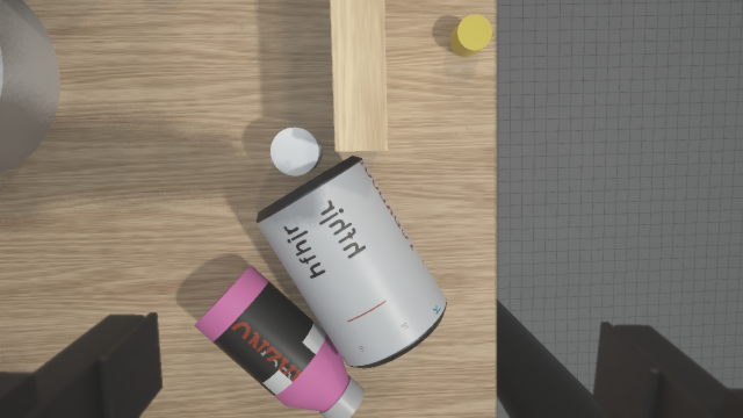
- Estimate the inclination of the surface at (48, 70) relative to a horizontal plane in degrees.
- 89°.
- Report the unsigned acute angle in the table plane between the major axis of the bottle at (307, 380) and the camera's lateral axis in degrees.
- 44°.
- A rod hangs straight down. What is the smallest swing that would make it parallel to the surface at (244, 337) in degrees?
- 87°.
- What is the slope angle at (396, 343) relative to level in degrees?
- 1°.
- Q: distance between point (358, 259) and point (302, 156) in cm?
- 7.1 cm.
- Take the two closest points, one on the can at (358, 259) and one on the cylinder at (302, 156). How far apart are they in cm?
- 0.5 cm.
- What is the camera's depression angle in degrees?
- 83°.
